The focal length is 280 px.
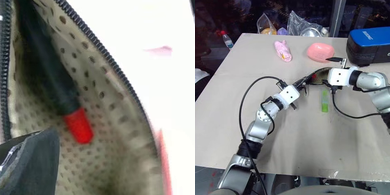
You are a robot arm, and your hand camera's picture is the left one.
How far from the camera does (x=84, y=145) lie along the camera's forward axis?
0.680ft

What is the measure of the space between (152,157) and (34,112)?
0.273ft

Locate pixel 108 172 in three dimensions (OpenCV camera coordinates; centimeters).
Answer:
(0.9, 5.8, 20.9)

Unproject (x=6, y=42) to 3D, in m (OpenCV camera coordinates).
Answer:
(-0.040, -0.024, 0.125)

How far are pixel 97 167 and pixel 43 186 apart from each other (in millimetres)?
130

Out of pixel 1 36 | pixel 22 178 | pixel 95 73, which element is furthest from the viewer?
pixel 95 73

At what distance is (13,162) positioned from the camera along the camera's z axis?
7.1 centimetres

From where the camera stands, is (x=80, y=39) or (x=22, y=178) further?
(x=80, y=39)

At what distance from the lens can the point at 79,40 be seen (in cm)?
14.8

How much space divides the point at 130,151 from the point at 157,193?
32 millimetres

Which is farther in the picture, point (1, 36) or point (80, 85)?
point (80, 85)

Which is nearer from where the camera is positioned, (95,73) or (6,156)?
(6,156)

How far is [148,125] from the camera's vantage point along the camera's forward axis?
0.166 metres

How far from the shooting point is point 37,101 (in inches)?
7.26

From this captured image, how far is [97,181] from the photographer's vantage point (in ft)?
0.704

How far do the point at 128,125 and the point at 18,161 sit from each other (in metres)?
0.109

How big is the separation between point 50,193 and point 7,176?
2.9cm

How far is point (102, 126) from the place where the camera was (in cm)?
19.1

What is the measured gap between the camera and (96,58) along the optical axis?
0.498 ft

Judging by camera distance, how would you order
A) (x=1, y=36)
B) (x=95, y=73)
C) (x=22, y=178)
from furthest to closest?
(x=95, y=73) > (x=1, y=36) > (x=22, y=178)

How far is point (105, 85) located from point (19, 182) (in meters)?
0.104

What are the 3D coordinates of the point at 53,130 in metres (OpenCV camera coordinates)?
(-0.015, 0.012, 0.098)

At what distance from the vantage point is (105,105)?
17.6cm
